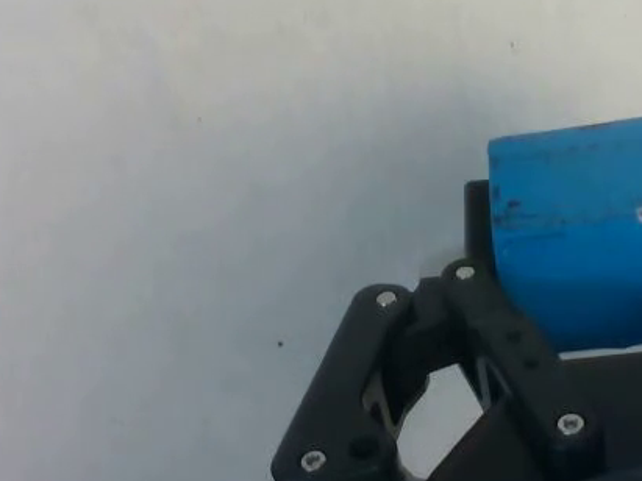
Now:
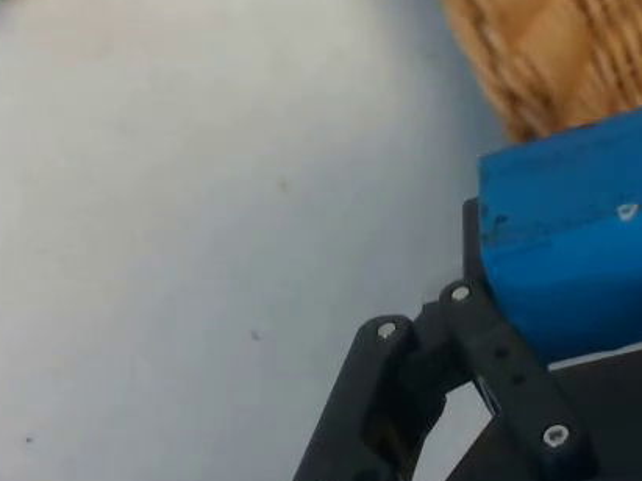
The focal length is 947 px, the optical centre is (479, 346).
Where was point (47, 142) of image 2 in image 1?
[435, 44]
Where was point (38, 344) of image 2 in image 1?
[334, 248]
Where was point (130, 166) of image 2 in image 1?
[504, 86]
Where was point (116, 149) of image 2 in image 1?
[499, 66]
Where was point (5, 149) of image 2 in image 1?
[392, 41]
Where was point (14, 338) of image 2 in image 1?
[314, 237]
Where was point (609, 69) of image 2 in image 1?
out of view
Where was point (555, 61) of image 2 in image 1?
out of view
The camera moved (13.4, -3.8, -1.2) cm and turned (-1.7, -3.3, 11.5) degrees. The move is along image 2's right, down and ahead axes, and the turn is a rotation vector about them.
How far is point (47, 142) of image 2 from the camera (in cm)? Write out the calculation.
Same point in image 1: (435, 44)
Lens distortion: small
Corrected for the turn = (435, 44) rotated by (1.7, 3.3, -11.5) degrees = (427, 23)
Parallax in x = 427 - 47 = 380 px
Pixels from centre = 427 - 479 = -52 px
Depth = (focal length · move right - pixels from centre · move ahead) / parallax = (947 · 13.4 - (-52) · (-1.2)) / 380 = (12689.8 - 62.4) / 380 = 12627.4 / 380 = 33.2 cm
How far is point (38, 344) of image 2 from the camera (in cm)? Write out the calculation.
Same point in image 1: (334, 248)
Lens distortion: small
Corrected for the turn = (334, 248) rotated by (1.7, 3.3, -11.5) degrees = (369, 246)
Parallax in x = 369 - 38 = 331 px
Pixels from centre = 369 - 479 = -110 px
Depth = (focal length · move right - pixels from centre · move ahead) / parallax = (947 · 13.4 - (-110) · (-1.2)) / 331 = (12689.8 - 132) / 331 = 12557.8 / 331 = 37.9 cm
